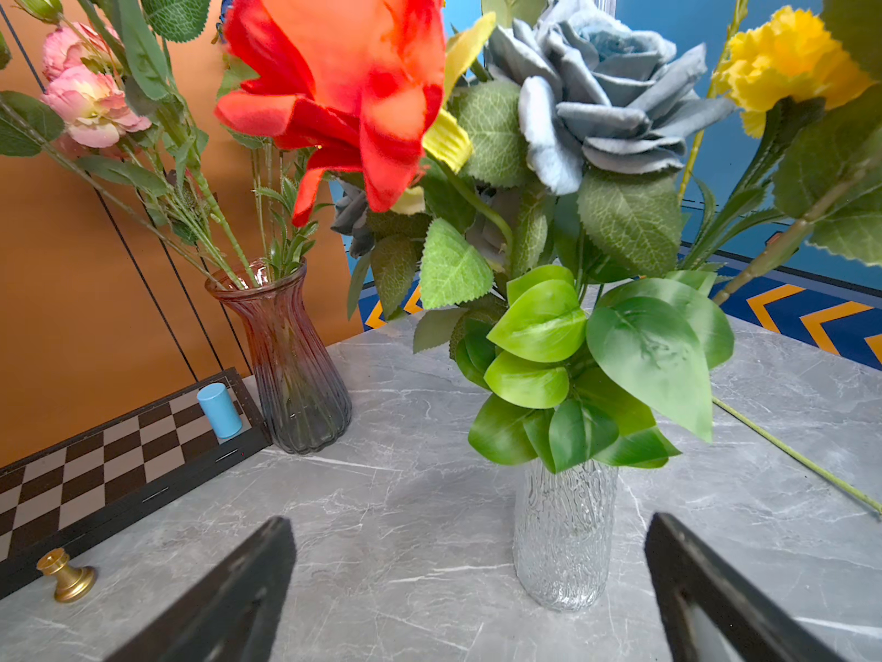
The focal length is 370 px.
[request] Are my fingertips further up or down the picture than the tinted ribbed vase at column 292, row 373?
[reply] down
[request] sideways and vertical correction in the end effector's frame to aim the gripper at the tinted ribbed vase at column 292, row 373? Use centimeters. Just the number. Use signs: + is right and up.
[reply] (-20.7, -15.2)
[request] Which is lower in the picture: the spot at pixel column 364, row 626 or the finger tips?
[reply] the spot at pixel column 364, row 626
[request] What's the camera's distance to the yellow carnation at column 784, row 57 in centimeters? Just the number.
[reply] 13.1
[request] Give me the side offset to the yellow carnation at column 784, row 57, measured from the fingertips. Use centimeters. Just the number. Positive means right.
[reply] 11.1
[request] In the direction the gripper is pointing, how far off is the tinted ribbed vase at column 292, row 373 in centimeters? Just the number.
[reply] 29.5
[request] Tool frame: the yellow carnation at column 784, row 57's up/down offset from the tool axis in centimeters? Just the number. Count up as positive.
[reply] 10.8
